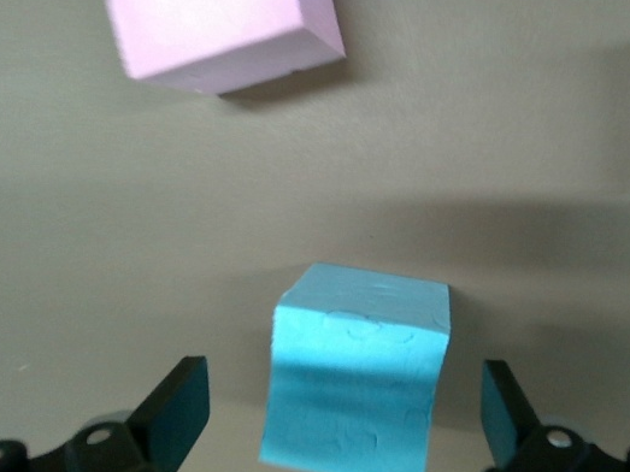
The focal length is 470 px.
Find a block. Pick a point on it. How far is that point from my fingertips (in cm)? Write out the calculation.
Where the fingertips would meet: at (349, 370), depth: about 16.4 cm
Block: at (359, 336), depth: about 16.2 cm
Ahead = object depth - fingertip depth = 16.2 - 16.4 = -0.2 cm
Right of the fingertips: about 0.4 cm
Down from the fingertips: about -1.2 cm
Total distance = sqrt(ahead^2 + right^2 + down^2) = sqrt((-0.2)^2 + 0.4^2 + (-1.2)^2) = 1.3 cm
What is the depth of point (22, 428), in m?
0.263
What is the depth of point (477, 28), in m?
0.204
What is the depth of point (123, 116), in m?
0.232
